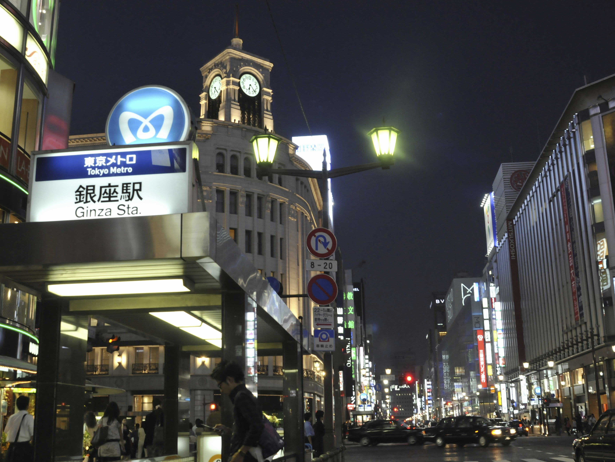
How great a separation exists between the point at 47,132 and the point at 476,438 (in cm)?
2550

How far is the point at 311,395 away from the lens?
225ft

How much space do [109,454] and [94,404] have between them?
41063 mm

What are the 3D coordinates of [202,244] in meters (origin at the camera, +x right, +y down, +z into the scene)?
(-1.13, 0.14, 7.01)

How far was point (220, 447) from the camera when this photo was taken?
14.3 meters

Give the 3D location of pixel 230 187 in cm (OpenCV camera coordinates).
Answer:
(-718, -399, 6000)

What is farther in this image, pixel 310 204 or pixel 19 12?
pixel 310 204

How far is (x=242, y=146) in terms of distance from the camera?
61.3 meters

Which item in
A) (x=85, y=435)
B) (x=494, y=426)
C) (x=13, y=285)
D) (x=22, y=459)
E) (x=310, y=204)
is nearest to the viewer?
(x=13, y=285)

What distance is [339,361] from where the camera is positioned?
15.1 meters

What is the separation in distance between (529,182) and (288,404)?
7004 cm

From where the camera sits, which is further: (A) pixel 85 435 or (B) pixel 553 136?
(B) pixel 553 136

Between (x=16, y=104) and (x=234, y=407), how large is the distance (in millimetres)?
14504

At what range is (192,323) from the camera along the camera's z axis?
12.2m

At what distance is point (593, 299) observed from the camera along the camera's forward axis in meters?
56.0

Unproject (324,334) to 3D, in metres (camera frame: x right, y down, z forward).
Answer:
(0.35, 2.16, 13.43)

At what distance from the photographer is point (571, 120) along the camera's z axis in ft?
197

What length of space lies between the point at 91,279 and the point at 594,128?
180 feet

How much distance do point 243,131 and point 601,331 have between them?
36362 millimetres

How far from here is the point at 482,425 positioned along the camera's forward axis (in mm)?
33423

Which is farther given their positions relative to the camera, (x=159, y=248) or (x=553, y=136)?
(x=553, y=136)

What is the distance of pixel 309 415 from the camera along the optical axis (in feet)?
66.4

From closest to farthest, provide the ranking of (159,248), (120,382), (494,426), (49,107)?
(159,248) → (49,107) → (494,426) → (120,382)
